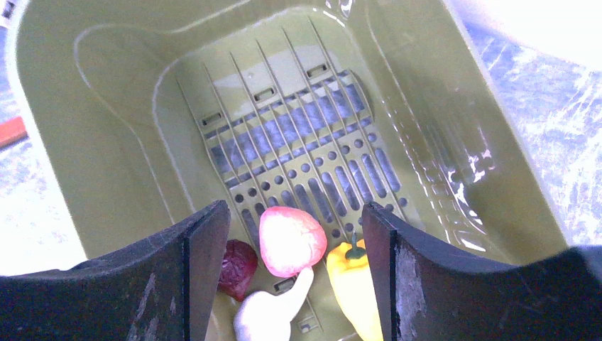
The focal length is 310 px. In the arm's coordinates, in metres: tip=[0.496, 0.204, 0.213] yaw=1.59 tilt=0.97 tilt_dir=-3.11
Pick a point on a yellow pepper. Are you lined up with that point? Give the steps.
Yellow pepper: pixel (353, 284)
Going straight down, the gripper lands at: (306, 202)
Gap right in the image ≈ 0.043 m
Gap up in the image ≈ -0.069 m
Image right, in the arm's axes = (cos(yaw), sin(yaw)) = (cos(1.59), sin(1.59)) = (-0.019, 1.000)
Image up, in the arm's axes = (-sin(yaw), cos(yaw)) = (-1.000, -0.019)
Move = gap right · image right + gap up · image up = 0.043 · (-0.019, 1.000) + (-0.069) · (-1.000, -0.019) = (0.068, 0.044) m
New position = tip + move = (0.496, 0.204) + (0.068, 0.044) = (0.564, 0.248) m
Distance to move = √(0.068² + 0.044²) = 0.081 m
Lined up (within 0.02 m)? 0.081 ≥ 0.02, so no
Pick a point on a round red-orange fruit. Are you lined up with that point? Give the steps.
Round red-orange fruit: pixel (292, 241)
Going straight down, the gripper lands at: (306, 202)
Gap right in the image ≈ -0.012 m
Gap up in the image ≈ -0.034 m
Image right, in the arm's axes = (cos(yaw), sin(yaw)) = (cos(1.59), sin(1.59)) = (-0.019, 1.000)
Image up, in the arm's axes = (-sin(yaw), cos(yaw)) = (-1.000, -0.019)
Move = gap right · image right + gap up · image up = -0.012 · (-0.019, 1.000) + (-0.034) · (-1.000, -0.019) = (0.034, -0.011) m
New position = tip + move = (0.496, 0.204) + (0.034, -0.011) = (0.530, 0.193) m
Distance to move = √(0.034² + (-0.011)²) = 0.036 m
Lined up (within 0.02 m)? 0.036 ≥ 0.02, so no
